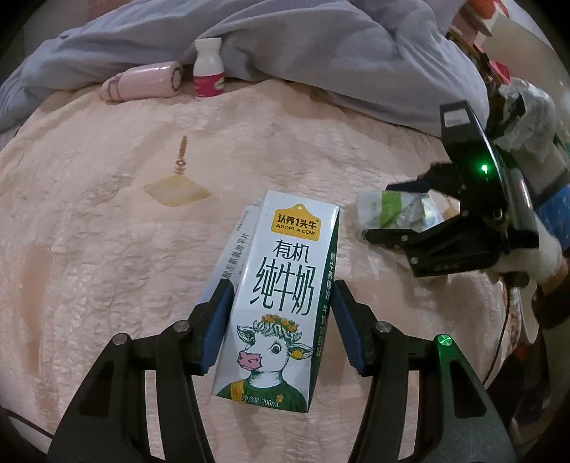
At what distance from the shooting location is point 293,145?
0.272 m

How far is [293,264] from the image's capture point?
11.0 centimetres

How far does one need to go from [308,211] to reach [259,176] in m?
0.134

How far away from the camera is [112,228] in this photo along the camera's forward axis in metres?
0.172

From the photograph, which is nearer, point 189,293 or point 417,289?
point 189,293

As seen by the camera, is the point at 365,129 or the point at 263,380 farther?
the point at 365,129

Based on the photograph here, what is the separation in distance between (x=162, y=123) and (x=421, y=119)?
39.0 cm

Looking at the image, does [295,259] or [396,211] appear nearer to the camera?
[295,259]

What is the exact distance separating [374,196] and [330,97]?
0.682 feet

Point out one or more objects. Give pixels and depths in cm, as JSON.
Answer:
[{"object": "pink bedspread", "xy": [107, 214], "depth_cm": 17.6}, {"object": "pink roll", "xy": [143, 84], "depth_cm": 23.9}, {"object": "pink label", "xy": [208, 86], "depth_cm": 26.9}, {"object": "grey quilt", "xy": [321, 46], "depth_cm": 22.6}]

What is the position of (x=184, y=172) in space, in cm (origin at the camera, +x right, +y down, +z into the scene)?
(-11.0, -6.7, 22.5)

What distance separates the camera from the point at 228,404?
0.125 metres

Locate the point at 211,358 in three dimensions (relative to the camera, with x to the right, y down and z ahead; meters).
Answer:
(-0.028, 0.050, 0.073)

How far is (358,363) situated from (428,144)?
1.285 feet

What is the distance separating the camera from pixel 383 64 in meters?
0.216

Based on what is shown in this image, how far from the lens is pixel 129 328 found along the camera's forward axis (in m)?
0.136

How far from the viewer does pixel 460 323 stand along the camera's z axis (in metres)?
0.177

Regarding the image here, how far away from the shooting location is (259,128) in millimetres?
276
